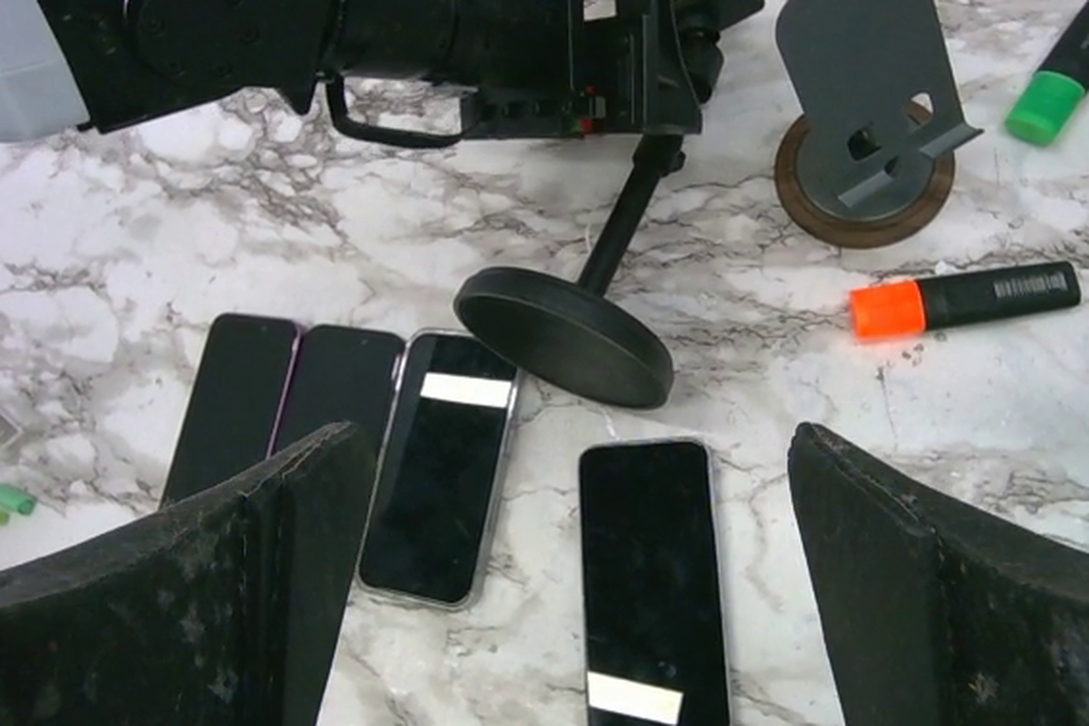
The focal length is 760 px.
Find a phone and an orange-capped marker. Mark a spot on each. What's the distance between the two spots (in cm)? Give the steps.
Phone: at (652, 609), depth ≈ 37.0 cm
Orange-capped marker: at (909, 308), depth ≈ 37.1 cm
Gap in the image plane ≈ 19.6 cm
Depth gap = 37.1 - 37.0 = 0.1 cm
Total distance = √(gap in the image plane² + depth gap²) = √(19.6² + 0.1²) = 19.6 cm
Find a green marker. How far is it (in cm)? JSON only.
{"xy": [1063, 81], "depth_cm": 38.3}
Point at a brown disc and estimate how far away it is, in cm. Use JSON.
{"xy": [853, 235], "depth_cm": 39.8}
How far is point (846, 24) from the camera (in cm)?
31.4
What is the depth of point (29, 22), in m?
0.19
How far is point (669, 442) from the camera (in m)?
0.39
